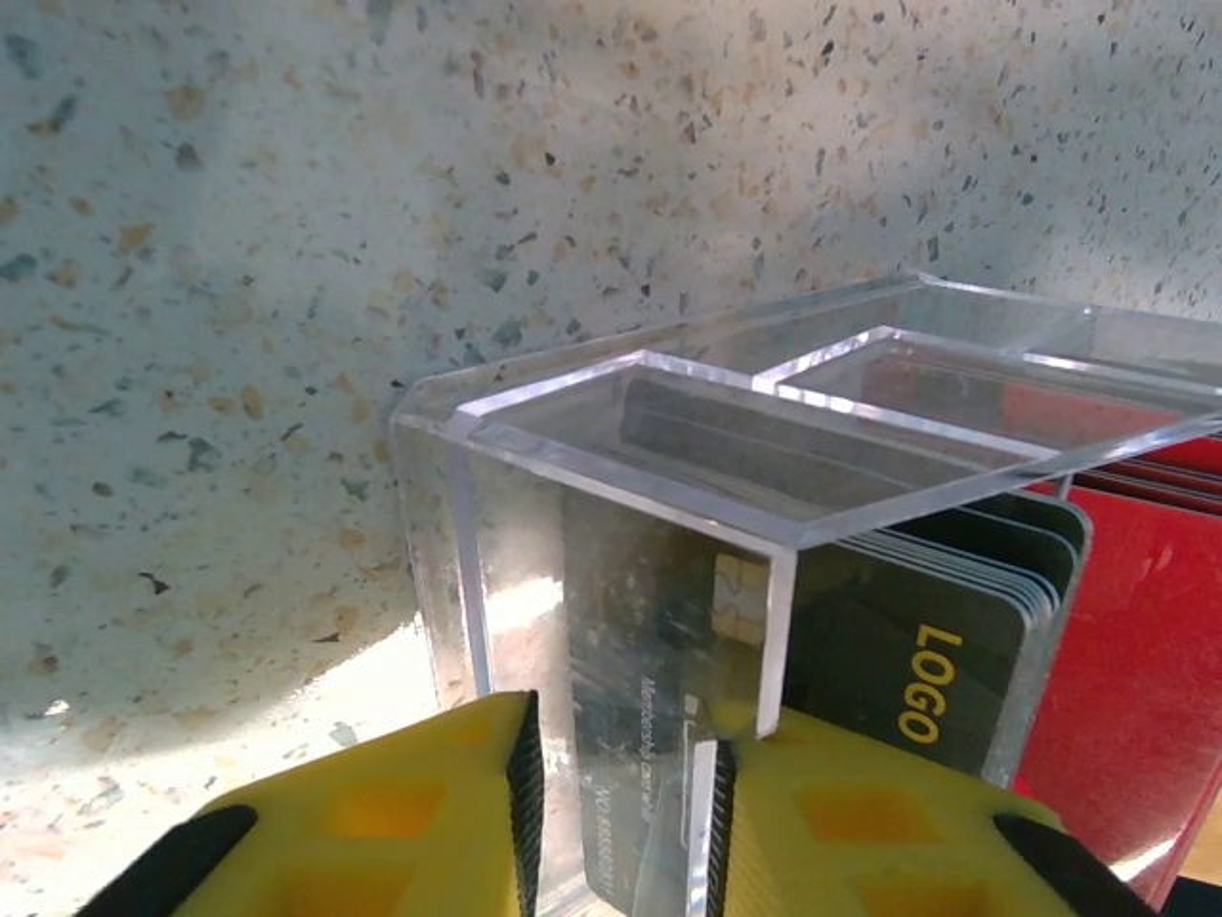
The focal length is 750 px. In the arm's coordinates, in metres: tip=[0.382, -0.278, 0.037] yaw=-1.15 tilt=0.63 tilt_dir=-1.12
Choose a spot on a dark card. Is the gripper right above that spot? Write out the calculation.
Dark card: pixel (650, 633)
Spot straight below the gripper: (621, 730)
Error right in the picture ≈ -0.001 m
Error up in the picture ≈ 0.021 m
Picture right, in the arm's axes = (cos(yaw), sin(yaw)) = (cos(-1.15), sin(-1.15)) = (0.408, -0.913)
Picture up, in the arm's axes = (-sin(yaw), cos(yaw)) = (0.913, 0.408)
Move = error right · picture right + error up · picture up = -0.001 · (0.408, -0.913) + 0.021 · (0.913, 0.408) = (0.019, 0.009) m
New position = tip + move = (0.382, -0.278) + (0.019, 0.009) = (0.401, -0.269) m
Length of the move = √(0.019² + 0.009²) = 0.021 m
Lined up (within 0.02 m)? 0.021 ≥ 0.02, so no
